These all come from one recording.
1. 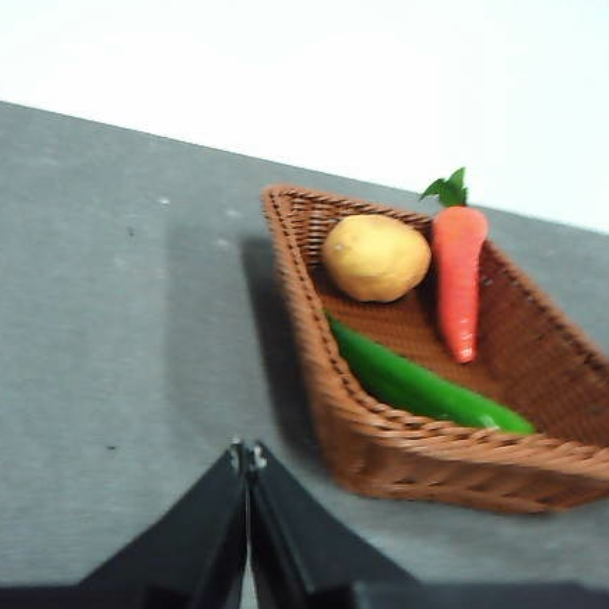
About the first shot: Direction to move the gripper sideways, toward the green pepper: right.
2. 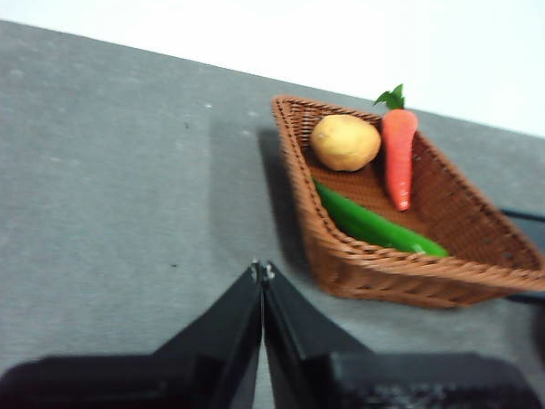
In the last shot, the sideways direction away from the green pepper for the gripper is left.
